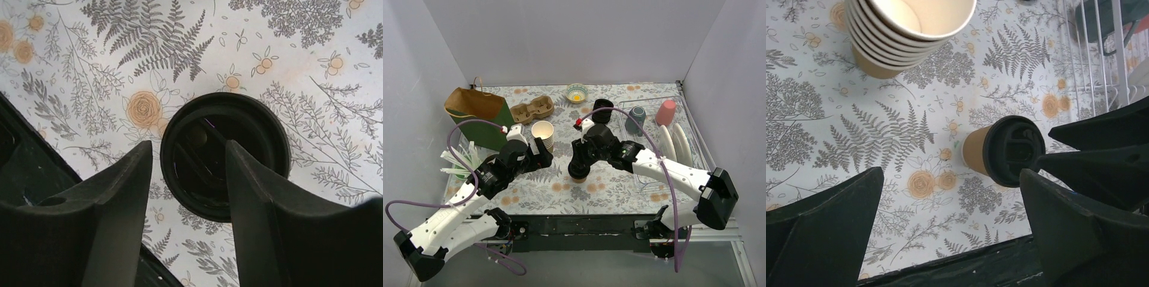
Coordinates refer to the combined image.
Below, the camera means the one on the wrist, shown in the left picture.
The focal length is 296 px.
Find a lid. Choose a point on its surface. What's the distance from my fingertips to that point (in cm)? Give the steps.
Where the fingertips would meet: at (188, 148), depth ≈ 14.9 cm
Lid: at (205, 158), depth ≈ 19.2 cm
Ahead = object depth - fingertip depth = 19.2 - 14.9 = 4.3 cm
Right of the fingertips ≈ 1.1 cm
Down from the fingertips ≈ 1.3 cm
Total distance = √(ahead² + right² + down²) = √(4.3² + 1.1² + 1.3²) = 4.6 cm
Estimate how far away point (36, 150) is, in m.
0.36
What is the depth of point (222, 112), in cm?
18.2
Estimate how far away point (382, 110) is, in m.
0.25
